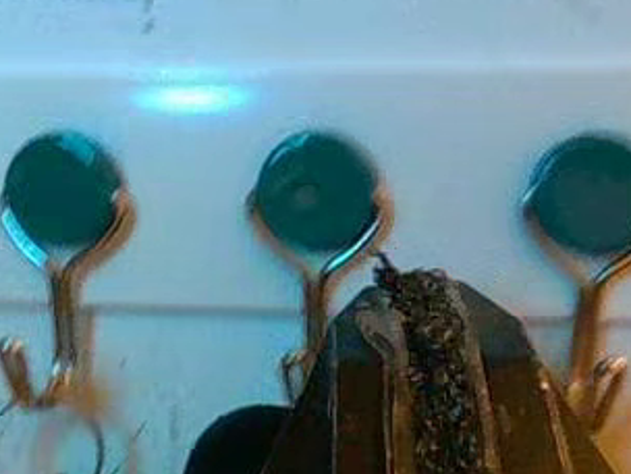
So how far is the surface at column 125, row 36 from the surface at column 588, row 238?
about 0.083 m
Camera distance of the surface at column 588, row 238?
about 0.128 m
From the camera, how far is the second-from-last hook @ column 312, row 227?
about 0.134 m
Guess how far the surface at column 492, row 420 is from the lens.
about 0.076 m
